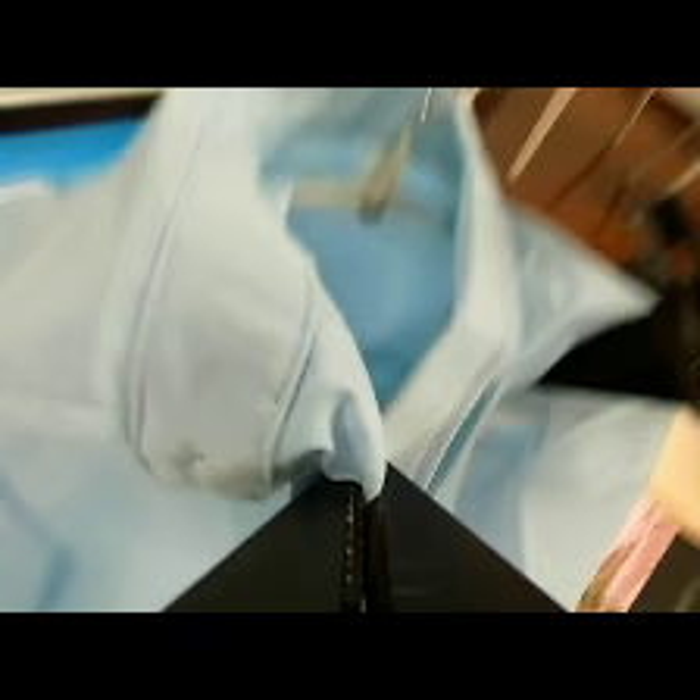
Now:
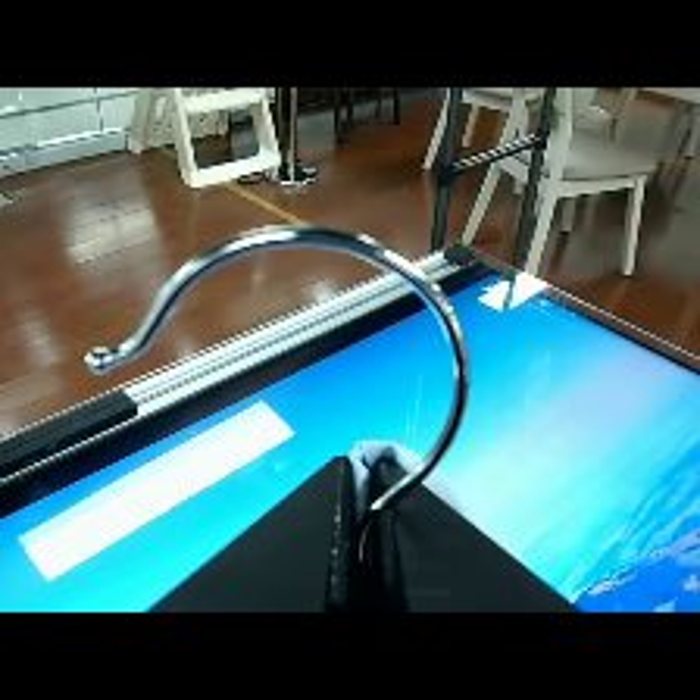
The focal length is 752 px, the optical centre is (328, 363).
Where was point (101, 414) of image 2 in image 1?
out of view
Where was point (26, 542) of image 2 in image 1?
out of view
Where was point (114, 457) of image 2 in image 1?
out of view
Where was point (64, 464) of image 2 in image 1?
out of view
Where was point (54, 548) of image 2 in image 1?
out of view
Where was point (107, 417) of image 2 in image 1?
out of view
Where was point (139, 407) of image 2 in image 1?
out of view
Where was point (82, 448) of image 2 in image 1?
out of view
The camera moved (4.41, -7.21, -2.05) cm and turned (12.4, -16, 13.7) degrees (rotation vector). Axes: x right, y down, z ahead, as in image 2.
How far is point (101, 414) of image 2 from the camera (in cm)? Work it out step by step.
In image 1: out of view, so can't triangulate
Depth ≈ 88.6 cm
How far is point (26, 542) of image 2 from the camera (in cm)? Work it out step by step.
In image 1: out of view, so can't triangulate
Depth ≈ 77.6 cm
